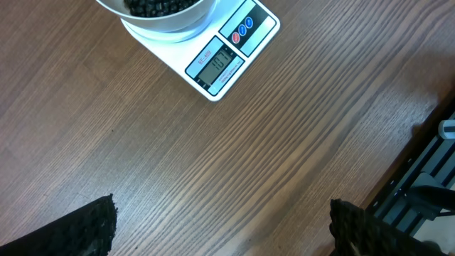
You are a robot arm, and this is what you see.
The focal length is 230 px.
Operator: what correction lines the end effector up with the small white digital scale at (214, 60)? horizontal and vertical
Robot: 0.020 m to the left, then 0.017 m up
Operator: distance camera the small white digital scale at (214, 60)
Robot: 0.318 m
